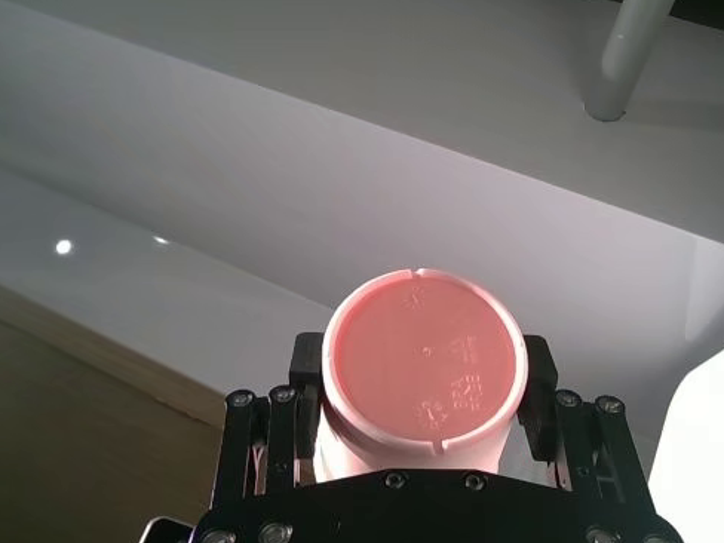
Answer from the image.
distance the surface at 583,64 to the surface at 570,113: 0.099 m
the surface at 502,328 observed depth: 0.157 m
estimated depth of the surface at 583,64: 0.749 m
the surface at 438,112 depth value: 0.703 m
